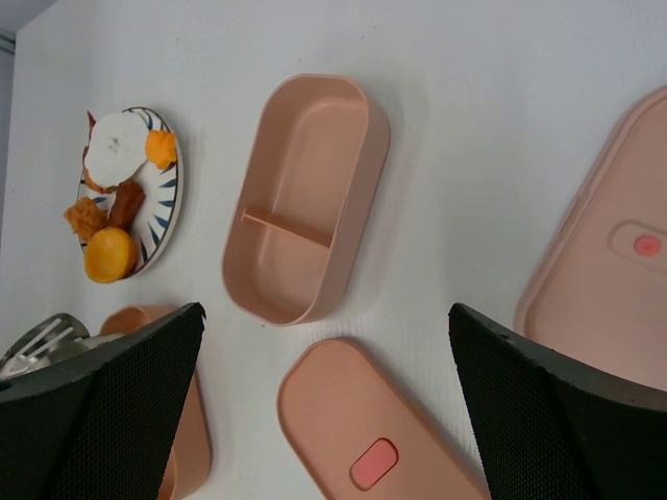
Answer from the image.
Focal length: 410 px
Between point 437,200 and point 517,381, the one that comes first in depth is point 517,381.
Point 332,153 is farther from the camera than point 505,176 by 0.07 meters.
Between point 437,200 and point 219,253, the distance is 0.22 meters.
Of the two, point 610,426 and point 219,253, the farther is point 219,253.
The z-distance from the camera to point 141,341 is 0.10 meters.
The distance of point 505,176 from point 332,153 is about 0.14 meters.
The vector from point 517,381 to point 141,341 has a length of 0.09 meters.
